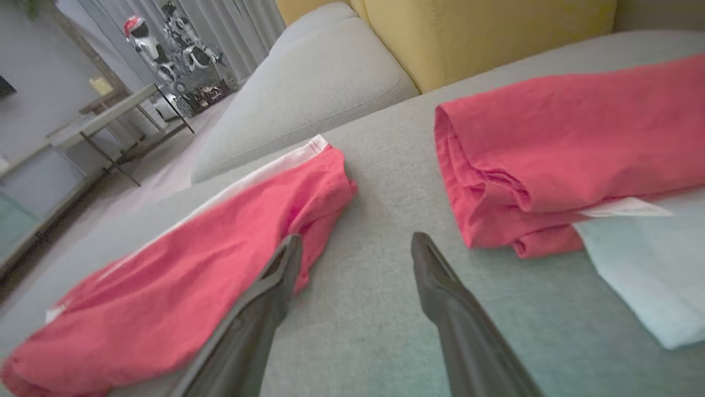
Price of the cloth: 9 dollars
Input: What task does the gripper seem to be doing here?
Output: It seems to be picking up or folding cloth items on a sofa.
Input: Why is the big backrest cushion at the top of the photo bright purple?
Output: It isn't purple; the backrest cushion at the top is yellow.
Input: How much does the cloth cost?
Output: The cloth costs 9 dollars.
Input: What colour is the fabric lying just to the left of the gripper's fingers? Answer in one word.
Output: Red
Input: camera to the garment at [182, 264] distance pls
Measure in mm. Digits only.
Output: 233
